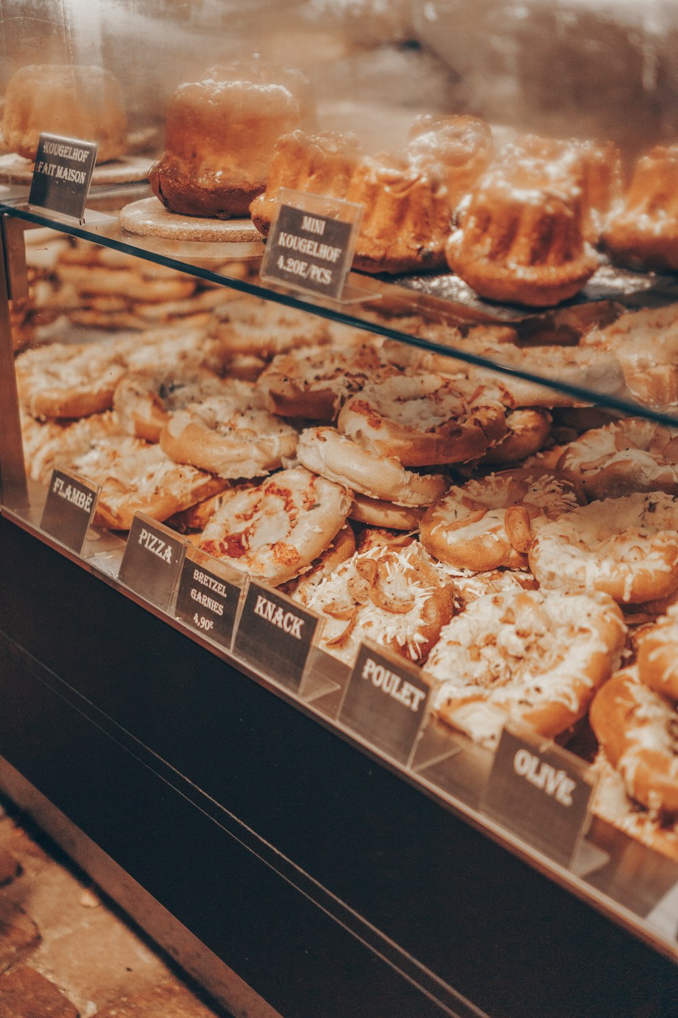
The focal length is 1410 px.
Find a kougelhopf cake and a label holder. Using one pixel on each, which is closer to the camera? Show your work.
Kougelhopf cake: pixel (224, 140), depth ≈ 107.4 cm
Label holder: pixel (540, 793), depth ≈ 84.7 cm
Compare the depths: 84.7 < 107.4
Closer: label holder
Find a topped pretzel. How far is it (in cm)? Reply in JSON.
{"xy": [525, 661], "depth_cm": 96.1}
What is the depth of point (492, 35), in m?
0.922
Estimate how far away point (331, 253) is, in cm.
90.8
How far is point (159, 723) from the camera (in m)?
1.164
